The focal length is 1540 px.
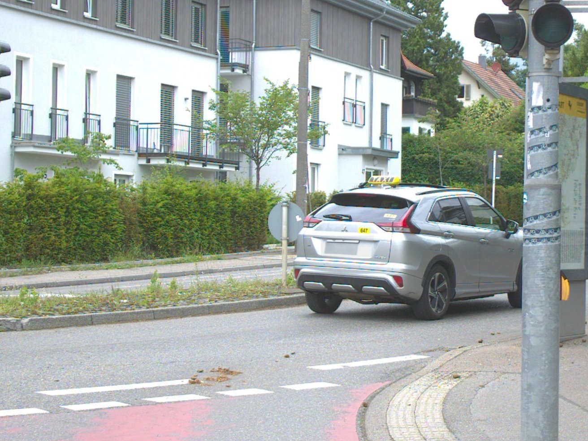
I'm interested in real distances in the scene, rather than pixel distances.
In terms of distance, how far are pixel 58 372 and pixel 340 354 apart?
9.99ft

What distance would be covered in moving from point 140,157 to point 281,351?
33.6 meters

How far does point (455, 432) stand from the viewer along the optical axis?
33.7 ft

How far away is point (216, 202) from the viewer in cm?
3805

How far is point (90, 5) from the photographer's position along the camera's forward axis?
45695 millimetres

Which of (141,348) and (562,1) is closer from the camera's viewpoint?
(562,1)

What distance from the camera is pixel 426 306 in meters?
18.4

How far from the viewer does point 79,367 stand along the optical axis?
534 inches

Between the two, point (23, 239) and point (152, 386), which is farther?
point (23, 239)

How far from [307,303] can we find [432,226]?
1925 millimetres

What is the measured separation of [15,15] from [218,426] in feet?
109

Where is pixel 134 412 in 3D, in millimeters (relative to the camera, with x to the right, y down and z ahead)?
(-1142, 1363, 10992)

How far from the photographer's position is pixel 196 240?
37.2m

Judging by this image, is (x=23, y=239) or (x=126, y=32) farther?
(x=126, y=32)

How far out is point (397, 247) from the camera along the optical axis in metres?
18.0

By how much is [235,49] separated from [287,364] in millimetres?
47158

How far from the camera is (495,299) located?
20.4 metres

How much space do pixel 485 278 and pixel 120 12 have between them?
97.7 feet

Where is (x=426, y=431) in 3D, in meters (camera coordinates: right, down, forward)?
(0.89, 1.41, 10.33)

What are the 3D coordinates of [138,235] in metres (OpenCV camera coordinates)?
(-3.57, 0.34, 35.38)

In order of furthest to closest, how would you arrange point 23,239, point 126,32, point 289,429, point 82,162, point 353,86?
point 353,86 > point 126,32 > point 82,162 > point 23,239 > point 289,429

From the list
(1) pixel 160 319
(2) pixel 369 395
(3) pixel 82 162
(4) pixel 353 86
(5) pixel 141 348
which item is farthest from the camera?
(4) pixel 353 86

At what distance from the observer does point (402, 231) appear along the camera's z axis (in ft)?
60.2
